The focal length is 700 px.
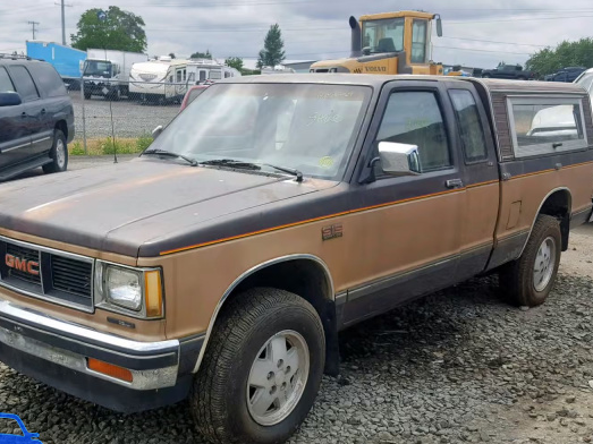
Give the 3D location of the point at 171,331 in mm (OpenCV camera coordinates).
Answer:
(-539, 473, 2985)

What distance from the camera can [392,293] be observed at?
4365 millimetres

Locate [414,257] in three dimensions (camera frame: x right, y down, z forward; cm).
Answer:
(75, 23, 447)

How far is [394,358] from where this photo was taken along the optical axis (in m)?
4.83

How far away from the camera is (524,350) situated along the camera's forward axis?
5127mm

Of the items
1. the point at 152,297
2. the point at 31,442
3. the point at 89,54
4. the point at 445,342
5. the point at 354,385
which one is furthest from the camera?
the point at 89,54

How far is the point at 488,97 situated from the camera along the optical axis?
5.34 meters

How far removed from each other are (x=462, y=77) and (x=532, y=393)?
237 centimetres

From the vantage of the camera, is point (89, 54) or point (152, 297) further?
point (89, 54)

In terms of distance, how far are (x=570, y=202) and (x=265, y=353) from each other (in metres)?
3.97

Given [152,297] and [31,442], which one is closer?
[152,297]

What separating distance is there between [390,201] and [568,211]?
2.90m

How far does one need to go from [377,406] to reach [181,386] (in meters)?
1.41

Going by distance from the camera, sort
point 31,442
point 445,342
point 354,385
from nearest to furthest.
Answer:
point 31,442, point 354,385, point 445,342

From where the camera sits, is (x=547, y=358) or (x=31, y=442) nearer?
(x=31, y=442)

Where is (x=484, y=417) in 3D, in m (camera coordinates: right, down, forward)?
(1.09, 1.14, 4.06)

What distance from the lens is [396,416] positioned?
3.99 m

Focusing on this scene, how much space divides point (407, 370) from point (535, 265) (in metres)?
2.05

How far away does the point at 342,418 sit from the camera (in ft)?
12.9

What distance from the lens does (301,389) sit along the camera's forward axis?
3.69 meters

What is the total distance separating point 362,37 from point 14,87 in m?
8.56

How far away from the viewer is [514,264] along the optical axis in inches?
233

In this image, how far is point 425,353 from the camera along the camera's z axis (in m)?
4.95
